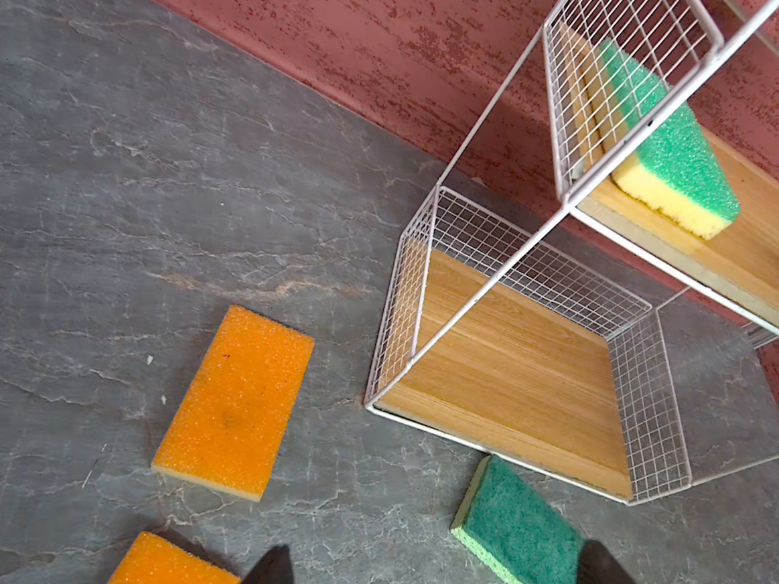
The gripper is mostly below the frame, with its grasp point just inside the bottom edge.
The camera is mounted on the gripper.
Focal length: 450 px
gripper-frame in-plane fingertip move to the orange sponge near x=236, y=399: 13.1 cm left, 10.1 cm down
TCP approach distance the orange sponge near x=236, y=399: 19.0 cm
